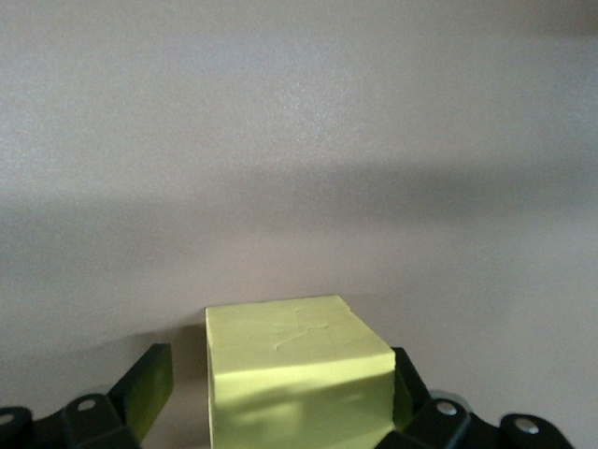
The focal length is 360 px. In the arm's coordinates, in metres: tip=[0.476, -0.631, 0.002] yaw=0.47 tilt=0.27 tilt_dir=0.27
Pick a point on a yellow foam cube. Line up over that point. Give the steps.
Yellow foam cube: pixel (297, 372)
Going straight down, the gripper lands at: (279, 365)
Gap right in the picture ≈ -0.003 m
Gap up in the picture ≈ 0.022 m
Picture right, in the arm's axes = (cos(yaw), sin(yaw)) = (cos(0.47), sin(0.47)) = (0.892, 0.453)
Picture up, in the arm's axes = (-sin(yaw), cos(yaw)) = (-0.453, 0.892)
Move = gap right × picture right + gap up × picture up = -0.003 × (0.892, 0.453) + 0.022 × (-0.453, 0.892) = (-0.013, 0.018) m
Target = tip + move = (0.476, -0.631) + (-0.013, 0.018) = (0.463, -0.613) m
Distance to move = √((-0.013)² + 0.018²) = 0.022 m
Lined up before the move (within 0.02 m)? 0.022 ≥ 0.02, so no
